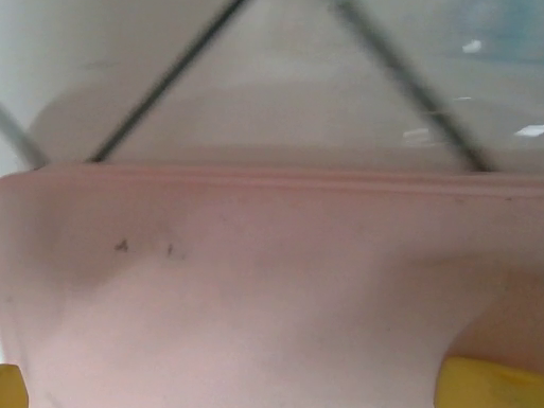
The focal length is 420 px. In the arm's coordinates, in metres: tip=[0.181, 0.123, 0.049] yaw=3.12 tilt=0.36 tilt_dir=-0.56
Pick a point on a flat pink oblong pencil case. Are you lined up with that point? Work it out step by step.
Flat pink oblong pencil case: at (242, 321)
Going straight down, the gripper lands at: (256, 329)
Gap right in the picture ≈ -0.004 m
Gap up in the picture ≈ 0.002 m
Picture right, in the arm's axes = (cos(yaw), sin(yaw)) = (cos(3.12), sin(3.12)) = (-1.000, 0.022)
Picture up, in the arm's axes = (-sin(yaw), cos(yaw)) = (-0.022, -1.000)
Move = gap right · picture right + gap up · picture up = -0.004 · (-1.000, 0.022) + 0.002 · (-0.022, -1.000) = (0.004, -0.002) m
Target = tip + move = (0.181, 0.123) + (0.004, -0.002) = (0.185, 0.121) m
Length of the move = √(0.004² + (-0.002)²) = 0.004 m
Lined up (within 0.02 m)? 0.004 < 0.02, so yes
